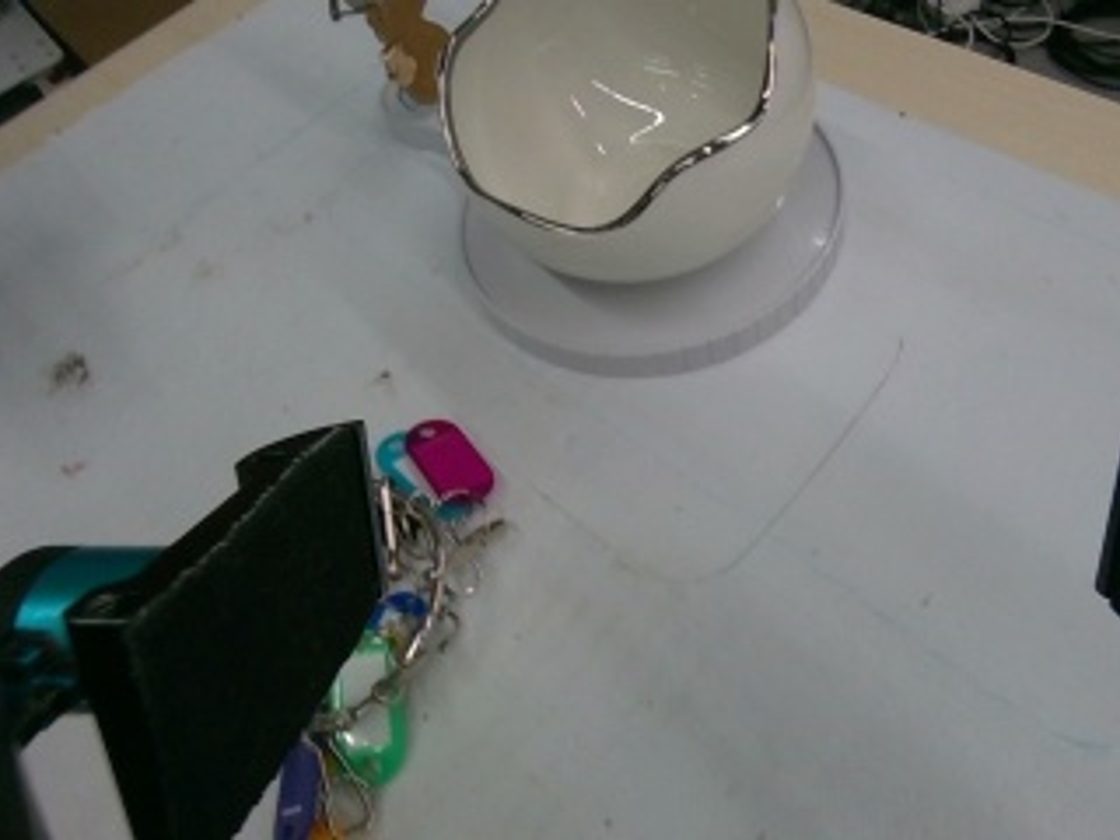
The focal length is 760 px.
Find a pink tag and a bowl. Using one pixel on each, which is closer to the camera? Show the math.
Pink tag: at (449, 463), depth ≈ 28.3 cm
Bowl: at (628, 103), depth ≈ 32.0 cm
Compare the depths: 28.3 < 32.0
Closer to the camera: pink tag
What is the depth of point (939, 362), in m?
0.284
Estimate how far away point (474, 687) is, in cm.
24.9
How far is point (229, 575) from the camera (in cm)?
6.5
